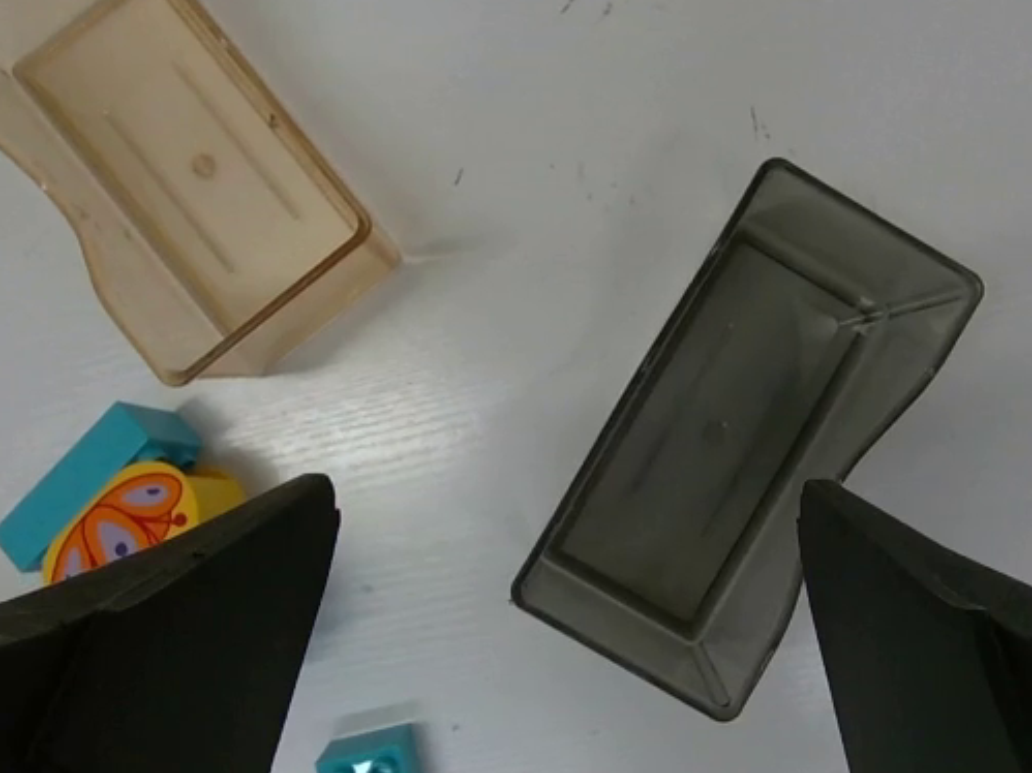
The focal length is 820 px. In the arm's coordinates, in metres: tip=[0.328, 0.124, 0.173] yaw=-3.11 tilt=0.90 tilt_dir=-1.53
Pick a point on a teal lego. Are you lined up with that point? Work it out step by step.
Teal lego: at (129, 435)
Where the gripper would land if it went straight down: (585, 453)
Error right in the picture ≈ -0.154 m
Error up in the picture ≈ 0.007 m
Picture right, in the arm's axes = (cos(yaw), sin(yaw)) = (cos(-3.11), sin(-3.11)) = (-1.000, -0.032)
Picture up, in the arm's axes = (-sin(yaw), cos(yaw)) = (0.032, -1.000)
Move = error right × picture right + error up × picture up = -0.154 × (-1.000, -0.032) + 0.007 × (0.032, -1.000) = (0.154, -0.002) m
Target = tip + move = (0.328, 0.124) + (0.154, -0.002) = (0.482, 0.122) m
Length of the move = √(0.154² + (-0.002)²) = 0.154 m
Lined up (within 0.02 m)? 0.154 ≥ 0.02, so no
